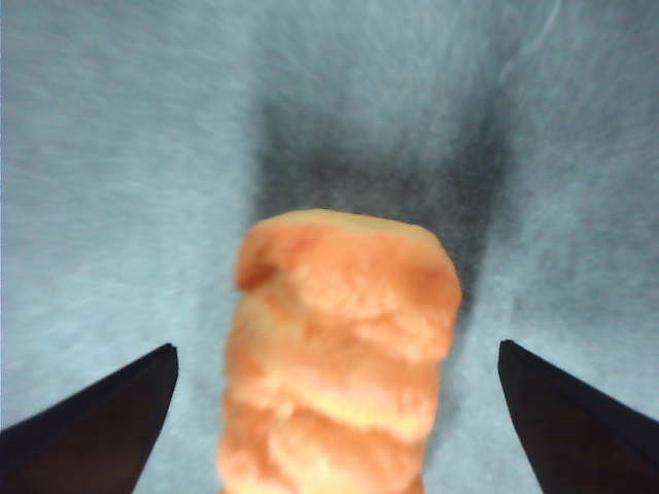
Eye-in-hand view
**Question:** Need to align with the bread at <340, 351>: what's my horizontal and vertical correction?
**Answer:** Left 0.0 inches and up 0.5 inches.

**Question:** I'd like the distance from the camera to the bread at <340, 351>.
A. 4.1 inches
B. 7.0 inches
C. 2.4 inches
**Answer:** A

